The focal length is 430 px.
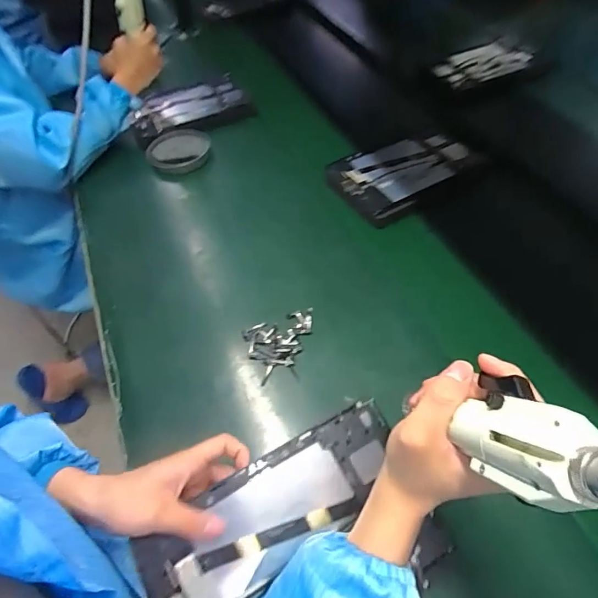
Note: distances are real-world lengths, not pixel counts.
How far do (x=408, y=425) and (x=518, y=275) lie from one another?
0.494m

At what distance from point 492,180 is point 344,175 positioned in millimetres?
239

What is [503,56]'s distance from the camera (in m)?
0.956

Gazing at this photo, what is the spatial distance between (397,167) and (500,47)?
1.653 feet

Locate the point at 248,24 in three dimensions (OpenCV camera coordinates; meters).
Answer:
(-0.151, -0.826, 1.304)

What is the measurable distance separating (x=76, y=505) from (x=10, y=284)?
77.4 centimetres

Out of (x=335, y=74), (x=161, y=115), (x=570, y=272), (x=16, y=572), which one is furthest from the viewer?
(x=335, y=74)

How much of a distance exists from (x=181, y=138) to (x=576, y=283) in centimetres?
72.5

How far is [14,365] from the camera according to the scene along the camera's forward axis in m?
1.192

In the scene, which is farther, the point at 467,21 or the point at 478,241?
the point at 467,21

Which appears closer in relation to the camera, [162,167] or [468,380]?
[468,380]

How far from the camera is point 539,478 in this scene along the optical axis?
0.589ft

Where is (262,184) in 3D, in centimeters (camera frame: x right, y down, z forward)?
(-6.7, -21.5, 81.3)

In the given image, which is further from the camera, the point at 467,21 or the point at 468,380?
the point at 467,21

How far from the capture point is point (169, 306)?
77.5 centimetres

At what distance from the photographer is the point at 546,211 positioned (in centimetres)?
65.8

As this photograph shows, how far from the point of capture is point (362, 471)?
1.295ft

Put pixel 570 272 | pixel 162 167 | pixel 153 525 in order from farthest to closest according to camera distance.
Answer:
pixel 162 167 → pixel 570 272 → pixel 153 525

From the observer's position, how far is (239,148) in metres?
0.828

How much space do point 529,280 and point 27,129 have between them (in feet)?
2.722

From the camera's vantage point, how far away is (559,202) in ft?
2.148

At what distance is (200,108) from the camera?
88.9 cm

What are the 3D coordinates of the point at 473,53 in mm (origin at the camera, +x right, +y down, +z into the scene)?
(390, -550, 970)
